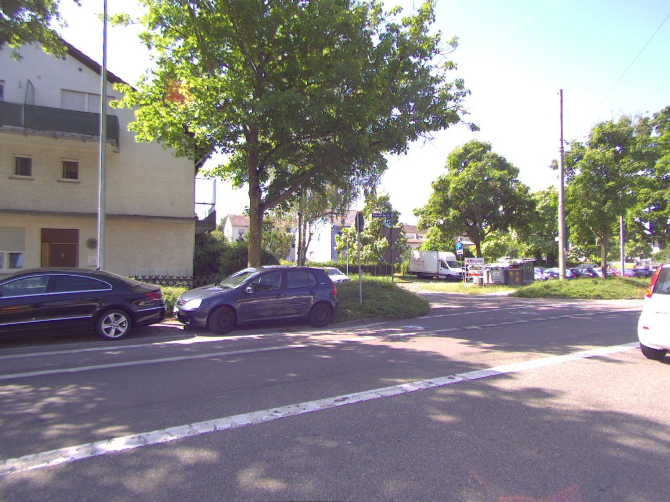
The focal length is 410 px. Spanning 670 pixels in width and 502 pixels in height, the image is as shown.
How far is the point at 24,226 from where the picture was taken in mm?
15357

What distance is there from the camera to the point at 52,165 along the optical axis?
622 inches

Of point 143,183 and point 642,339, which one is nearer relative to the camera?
point 642,339

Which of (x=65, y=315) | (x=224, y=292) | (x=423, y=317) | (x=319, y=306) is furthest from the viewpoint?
(x=423, y=317)

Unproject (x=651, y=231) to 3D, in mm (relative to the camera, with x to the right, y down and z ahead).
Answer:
(23530, -1402, 32144)

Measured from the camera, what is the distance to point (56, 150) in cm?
1583

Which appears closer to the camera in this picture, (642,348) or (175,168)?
(642,348)

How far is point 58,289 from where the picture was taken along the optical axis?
298 inches

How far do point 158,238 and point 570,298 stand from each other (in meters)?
17.6

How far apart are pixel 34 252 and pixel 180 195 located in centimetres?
596

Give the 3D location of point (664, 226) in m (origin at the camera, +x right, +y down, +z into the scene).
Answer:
(23.92, -1.74, 31.41)

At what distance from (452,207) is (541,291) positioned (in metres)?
8.34

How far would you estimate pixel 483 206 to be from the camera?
29.9 metres

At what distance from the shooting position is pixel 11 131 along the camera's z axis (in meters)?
14.3

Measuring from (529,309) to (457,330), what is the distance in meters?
5.75

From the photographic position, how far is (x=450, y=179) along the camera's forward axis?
87.9 feet

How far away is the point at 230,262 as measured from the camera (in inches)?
636

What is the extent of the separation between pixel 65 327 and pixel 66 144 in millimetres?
11496

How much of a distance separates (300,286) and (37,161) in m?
12.8

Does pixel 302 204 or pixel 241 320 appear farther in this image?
pixel 302 204

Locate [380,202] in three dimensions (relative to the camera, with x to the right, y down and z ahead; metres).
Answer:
(4.95, -5.11, 45.85)

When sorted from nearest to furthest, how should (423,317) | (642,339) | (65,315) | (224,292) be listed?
(642,339)
(65,315)
(224,292)
(423,317)

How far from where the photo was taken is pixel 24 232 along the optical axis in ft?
50.4
